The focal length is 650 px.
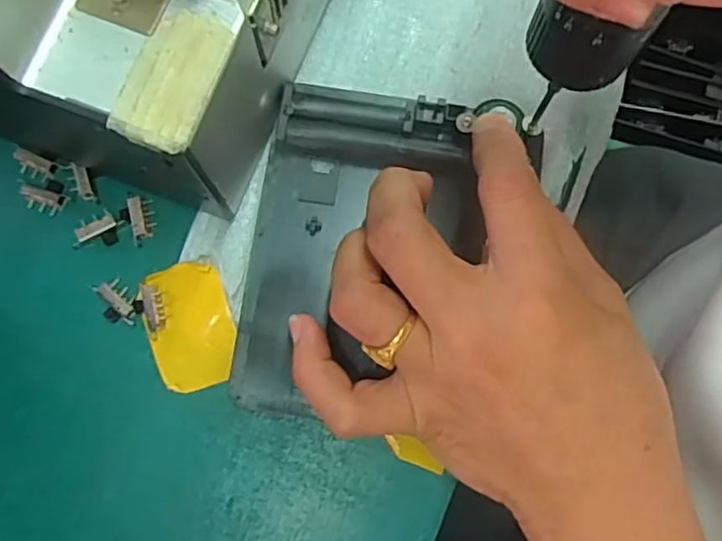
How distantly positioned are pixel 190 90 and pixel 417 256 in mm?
85

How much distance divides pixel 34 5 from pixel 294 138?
0.099 meters

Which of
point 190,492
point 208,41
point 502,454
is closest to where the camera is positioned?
point 208,41

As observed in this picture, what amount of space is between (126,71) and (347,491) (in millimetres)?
166

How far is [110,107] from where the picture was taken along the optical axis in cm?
18.8

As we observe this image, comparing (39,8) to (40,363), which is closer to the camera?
(39,8)

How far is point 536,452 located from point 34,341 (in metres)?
0.193

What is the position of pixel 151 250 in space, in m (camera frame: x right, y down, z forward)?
(-0.084, -0.008, 0.259)

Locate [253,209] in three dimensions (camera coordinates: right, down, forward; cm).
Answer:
(-4.4, -2.5, 26.3)

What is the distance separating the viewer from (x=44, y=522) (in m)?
0.246

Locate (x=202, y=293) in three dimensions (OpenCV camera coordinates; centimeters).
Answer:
(-6.3, 0.9, 25.6)

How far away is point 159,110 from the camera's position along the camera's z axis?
188mm

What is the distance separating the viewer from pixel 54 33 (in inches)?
7.53

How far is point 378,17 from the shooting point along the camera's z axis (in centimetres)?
27.7

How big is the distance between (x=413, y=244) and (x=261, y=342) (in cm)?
13.2

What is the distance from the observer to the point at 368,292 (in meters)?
0.210

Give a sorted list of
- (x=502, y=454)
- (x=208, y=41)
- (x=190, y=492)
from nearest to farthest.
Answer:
(x=208, y=41), (x=502, y=454), (x=190, y=492)

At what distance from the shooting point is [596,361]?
0.195 meters

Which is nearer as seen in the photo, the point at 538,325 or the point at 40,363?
the point at 538,325

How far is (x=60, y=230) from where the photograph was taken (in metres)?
0.261

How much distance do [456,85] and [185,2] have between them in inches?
4.84

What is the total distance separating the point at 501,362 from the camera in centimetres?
20.0

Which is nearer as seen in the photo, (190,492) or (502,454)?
(502,454)
